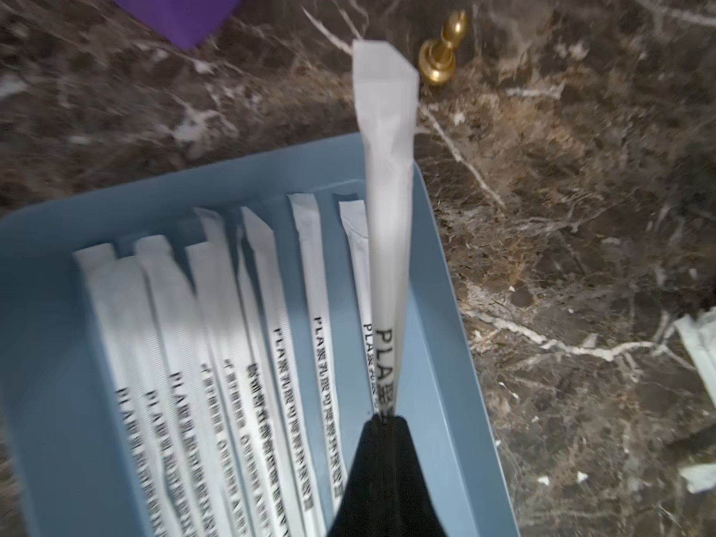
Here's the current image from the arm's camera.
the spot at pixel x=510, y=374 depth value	190 mm
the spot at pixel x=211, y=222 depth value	162 mm
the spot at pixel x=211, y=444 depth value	159 mm
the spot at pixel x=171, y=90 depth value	173 mm
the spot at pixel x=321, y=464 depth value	166 mm
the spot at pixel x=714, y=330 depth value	201 mm
